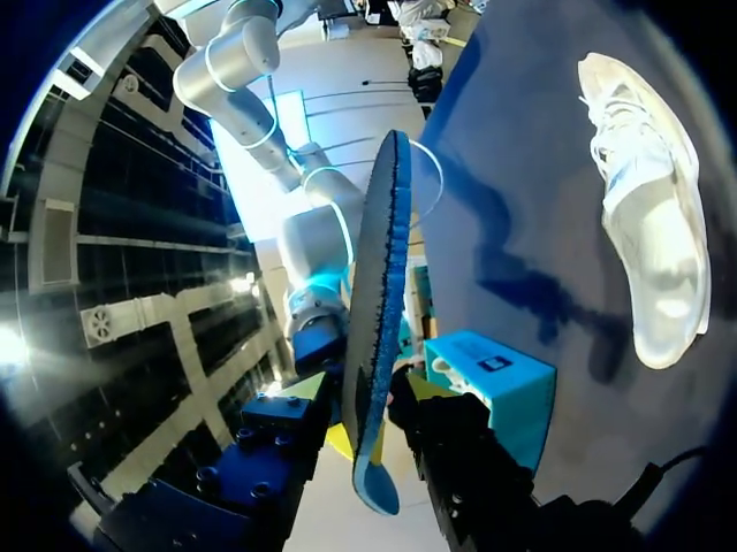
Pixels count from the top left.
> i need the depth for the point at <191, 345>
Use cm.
Around 333.4 cm.
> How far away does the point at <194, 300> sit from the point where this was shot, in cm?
About 358.6 cm.
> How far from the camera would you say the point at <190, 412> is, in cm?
The depth is 284.4 cm.
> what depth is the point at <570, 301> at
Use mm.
The depth is 262 mm.
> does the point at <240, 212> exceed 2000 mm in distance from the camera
nope
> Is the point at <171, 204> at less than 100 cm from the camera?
nope
